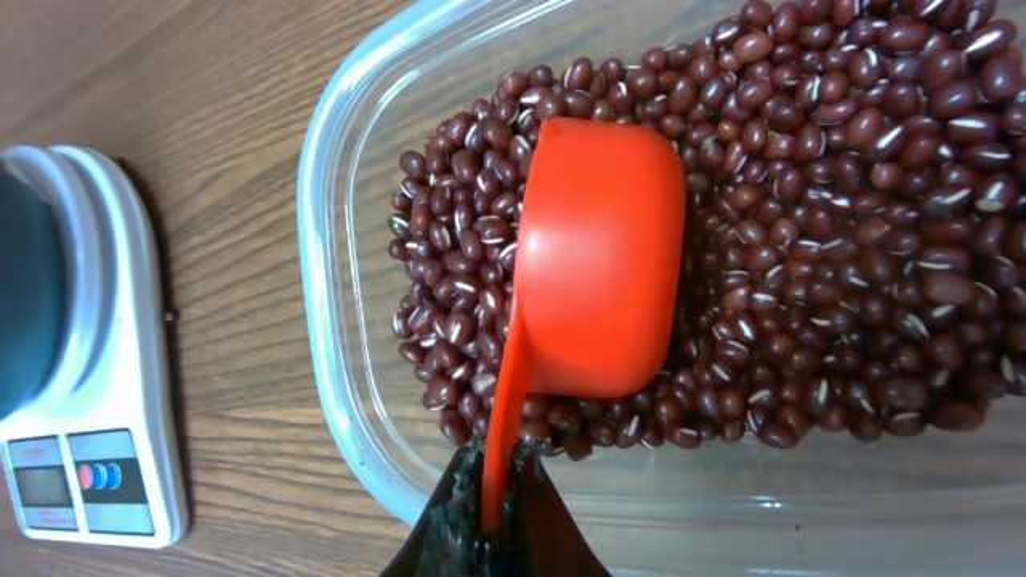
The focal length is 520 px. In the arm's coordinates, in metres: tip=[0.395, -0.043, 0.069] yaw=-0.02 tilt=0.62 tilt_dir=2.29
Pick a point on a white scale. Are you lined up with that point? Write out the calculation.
White scale: pixel (87, 439)
Going straight down, the gripper lands at: (554, 444)
Gap right in the image ≈ -0.278 m
Gap up in the image ≈ -0.044 m
Image right, in the arm's axes = (cos(yaw), sin(yaw)) = (cos(-0.02), sin(-0.02)) = (1.000, -0.020)
Image up, in the arm's axes = (-sin(yaw), cos(yaw)) = (0.020, 1.000)
Move = gap right × image right + gap up × image up = -0.278 × (1.000, -0.020) + (-0.044) × (0.020, 1.000) = (-0.279, -0.038) m
Goal = tip + move = (0.395, -0.043) + (-0.279, -0.038) = (0.116, -0.081) m
Distance to move = √((-0.279)² + (-0.038)²) = 0.282 m
Lined up (within 0.02 m)? 0.282 ≥ 0.02, so no
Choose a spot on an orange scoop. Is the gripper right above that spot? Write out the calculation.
Orange scoop: pixel (600, 242)
Going straight down, the gripper lands at: (554, 444)
Gap right in the image ≈ 0.016 m
Gap up in the image ≈ 0.042 m
Image right, in the arm's axes = (cos(yaw), sin(yaw)) = (cos(-0.02), sin(-0.02)) = (1.000, -0.020)
Image up, in the arm's axes = (-sin(yaw), cos(yaw)) = (0.020, 1.000)
Move = gap right × image right + gap up × image up = 0.016 × (1.000, -0.020) + 0.042 × (0.020, 1.000) = (0.017, 0.042) m
Goal = tip + move = (0.395, -0.043) + (0.017, 0.042) = (0.412, -0.001) m
Distance to move = √(0.017² + 0.042²) = 0.045 m
Lined up (within 0.02 m)? 0.045 ≥ 0.02, so no
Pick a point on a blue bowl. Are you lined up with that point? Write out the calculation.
Blue bowl: pixel (29, 239)
Going straight down, the gripper lands at: (554, 444)
Gap right in the image ≈ -0.249 m
Gap up in the image ≈ 0.057 m
Image right, in the arm's axes = (cos(yaw), sin(yaw)) = (cos(-0.02), sin(-0.02)) = (1.000, -0.020)
Image up, in the arm's axes = (-sin(yaw), cos(yaw)) = (0.020, 1.000)
Move = gap right × image right + gap up × image up = -0.249 × (1.000, -0.020) + 0.057 × (0.020, 1.000) = (-0.248, 0.062) m
Goal = tip + move = (0.395, -0.043) + (-0.248, 0.062) = (0.147, 0.019) m
Distance to move = √((-0.248)² + 0.062²) = 0.256 m
Lined up (within 0.02 m)? 0.256 ≥ 0.02, so no
